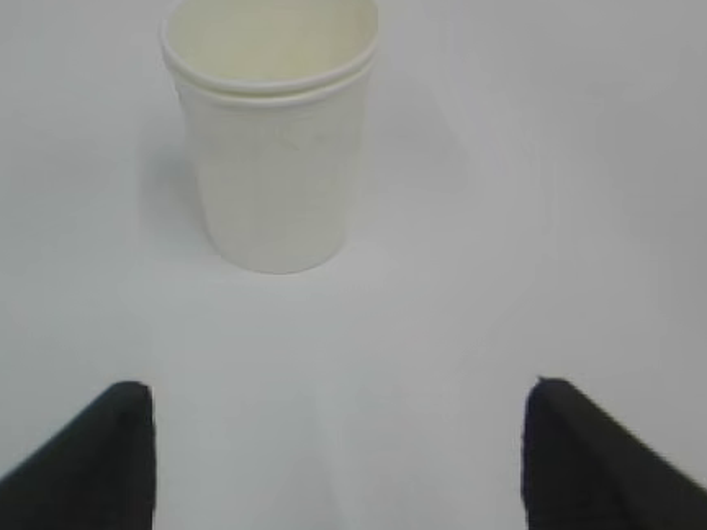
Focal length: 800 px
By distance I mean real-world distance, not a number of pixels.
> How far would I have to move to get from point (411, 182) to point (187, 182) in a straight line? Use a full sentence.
Going straight from point (411, 182) to point (187, 182) covers 9.1 cm.
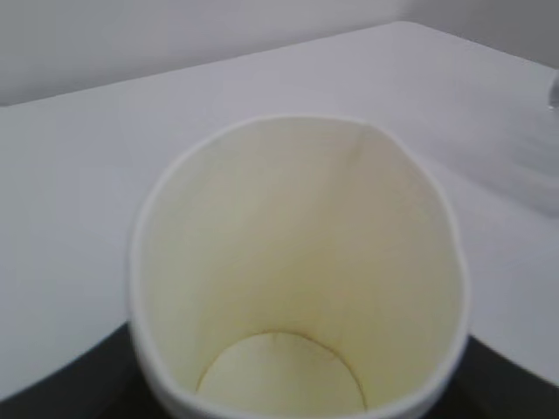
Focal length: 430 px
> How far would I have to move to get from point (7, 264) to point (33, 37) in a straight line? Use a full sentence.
Going straight from point (7, 264) to point (33, 37) covers 23.3 cm.
